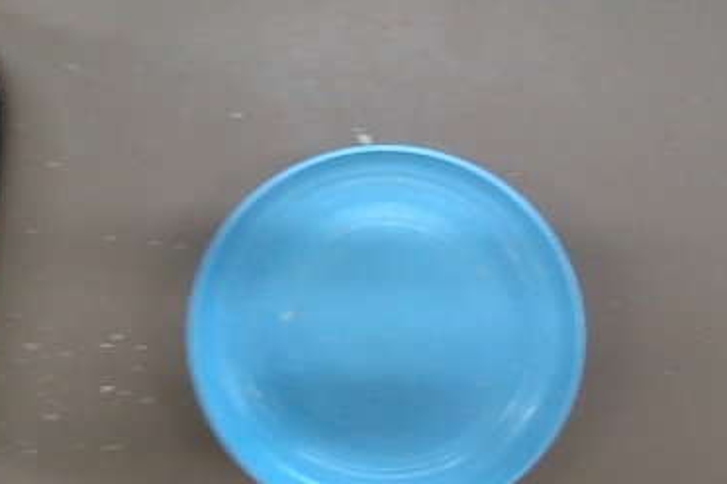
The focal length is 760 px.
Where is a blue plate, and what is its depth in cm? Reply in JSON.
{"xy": [387, 326], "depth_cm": 40.0}
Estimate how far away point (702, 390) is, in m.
0.411
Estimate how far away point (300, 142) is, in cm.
39.3
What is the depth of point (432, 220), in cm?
38.8
